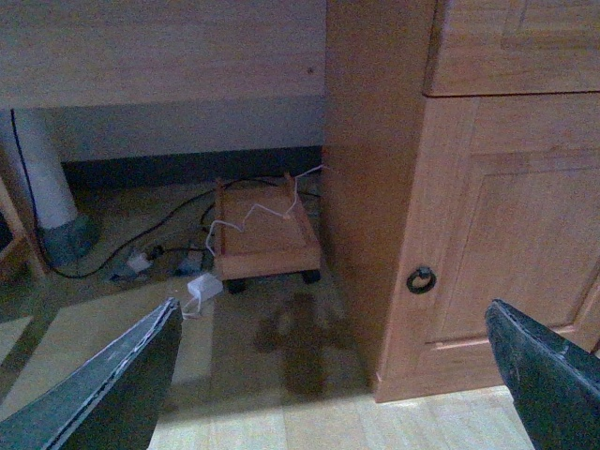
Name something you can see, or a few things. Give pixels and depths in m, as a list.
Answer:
- white adapter (202, 286): 0.941 m

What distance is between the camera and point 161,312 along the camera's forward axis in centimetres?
8.9

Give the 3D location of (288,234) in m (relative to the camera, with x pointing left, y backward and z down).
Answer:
(0.034, -1.049, 0.015)

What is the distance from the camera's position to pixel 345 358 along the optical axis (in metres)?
0.76

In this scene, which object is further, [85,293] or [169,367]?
[85,293]

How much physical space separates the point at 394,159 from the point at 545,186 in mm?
182

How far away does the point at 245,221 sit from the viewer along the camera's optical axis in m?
1.10

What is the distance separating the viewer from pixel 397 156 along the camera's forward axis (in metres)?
0.46

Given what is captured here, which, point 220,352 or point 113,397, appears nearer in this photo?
point 113,397

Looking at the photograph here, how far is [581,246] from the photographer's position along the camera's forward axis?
0.51 metres

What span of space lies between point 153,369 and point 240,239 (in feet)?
3.11

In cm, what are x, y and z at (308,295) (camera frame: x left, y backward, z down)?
(-2.1, -93.1, 16.5)

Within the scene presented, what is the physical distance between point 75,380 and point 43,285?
1.14 metres

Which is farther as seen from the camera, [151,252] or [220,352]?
[151,252]

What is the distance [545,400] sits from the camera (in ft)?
0.26

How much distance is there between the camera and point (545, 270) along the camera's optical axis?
52.0 cm

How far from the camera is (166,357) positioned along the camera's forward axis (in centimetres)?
8.9

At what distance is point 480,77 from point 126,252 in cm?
107.8
